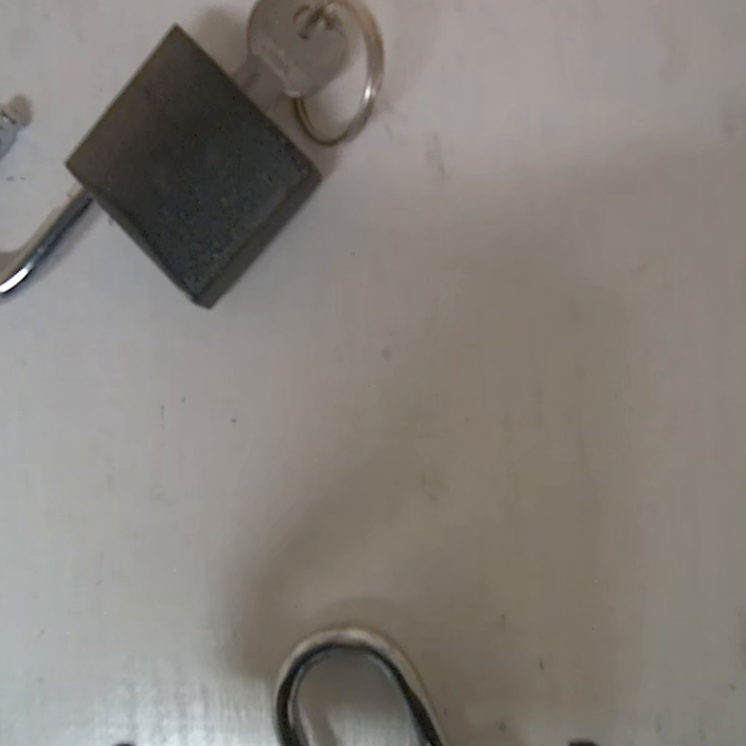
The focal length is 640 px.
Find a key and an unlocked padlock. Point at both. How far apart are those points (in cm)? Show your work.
Key: at (297, 52), depth ≈ 10.4 cm
Unlocked padlock: at (189, 163), depth ≈ 9.9 cm
Gap in the image plane ≈ 2.5 cm
Depth gap = 10.4 − 9.9 = 0.5 cm
Total distance = √(gap in the image plane² + depth gap²) = √(2.5² + 0.5²) = 2.5 cm
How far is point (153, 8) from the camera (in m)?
0.111
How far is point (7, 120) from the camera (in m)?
0.112
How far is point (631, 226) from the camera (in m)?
0.104
